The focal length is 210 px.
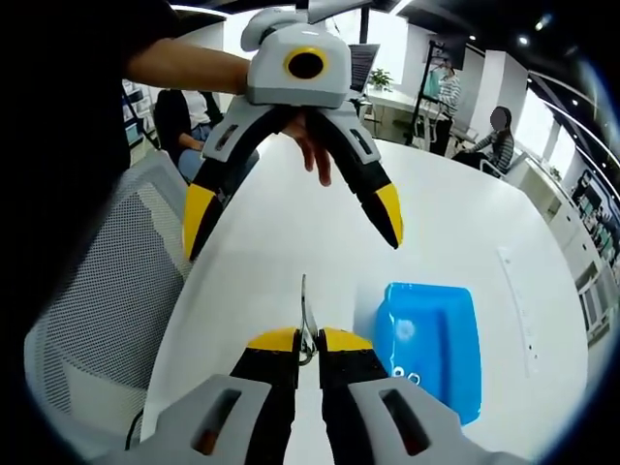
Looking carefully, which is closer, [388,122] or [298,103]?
[298,103]

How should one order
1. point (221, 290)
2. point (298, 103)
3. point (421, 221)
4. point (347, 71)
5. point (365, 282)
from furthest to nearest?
1. point (421, 221)
2. point (365, 282)
3. point (221, 290)
4. point (298, 103)
5. point (347, 71)

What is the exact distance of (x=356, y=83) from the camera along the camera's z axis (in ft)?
2.01

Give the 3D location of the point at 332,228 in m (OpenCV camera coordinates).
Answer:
(0.035, -0.014, 0.329)

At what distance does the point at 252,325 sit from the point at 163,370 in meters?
0.14

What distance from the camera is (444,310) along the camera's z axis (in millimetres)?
223

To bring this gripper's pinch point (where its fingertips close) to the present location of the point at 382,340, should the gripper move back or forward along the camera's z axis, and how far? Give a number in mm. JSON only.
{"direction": "forward", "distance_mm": 60}

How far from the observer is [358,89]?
2.002ft

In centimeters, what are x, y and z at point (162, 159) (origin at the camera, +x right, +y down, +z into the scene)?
(-21.9, -11.4, 22.6)

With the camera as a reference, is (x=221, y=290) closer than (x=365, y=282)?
Yes

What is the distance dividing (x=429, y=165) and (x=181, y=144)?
1.24 metres

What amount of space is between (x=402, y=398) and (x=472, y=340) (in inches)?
8.16

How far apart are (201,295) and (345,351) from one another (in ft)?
0.73

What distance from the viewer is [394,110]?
2.05m

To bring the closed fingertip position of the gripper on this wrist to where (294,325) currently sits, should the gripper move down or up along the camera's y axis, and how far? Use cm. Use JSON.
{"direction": "down", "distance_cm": 4.2}

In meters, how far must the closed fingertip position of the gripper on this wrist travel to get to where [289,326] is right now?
0.11

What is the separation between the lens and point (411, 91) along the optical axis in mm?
2778

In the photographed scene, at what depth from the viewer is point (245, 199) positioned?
0.37 m

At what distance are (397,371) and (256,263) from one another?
0.757 ft

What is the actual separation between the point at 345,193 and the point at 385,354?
30.5 centimetres

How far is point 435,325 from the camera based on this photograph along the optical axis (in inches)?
8.49

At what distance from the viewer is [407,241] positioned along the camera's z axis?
1.042ft

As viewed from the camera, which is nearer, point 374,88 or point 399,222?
point 399,222

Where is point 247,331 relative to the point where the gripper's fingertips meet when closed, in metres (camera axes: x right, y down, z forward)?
(-0.078, 0.048, 0.085)

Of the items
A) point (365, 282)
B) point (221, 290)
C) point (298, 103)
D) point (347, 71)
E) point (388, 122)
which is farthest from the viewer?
point (388, 122)

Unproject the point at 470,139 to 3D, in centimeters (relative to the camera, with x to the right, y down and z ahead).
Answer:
(254.3, -156.2, 224.6)

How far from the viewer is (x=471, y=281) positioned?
0.26 m
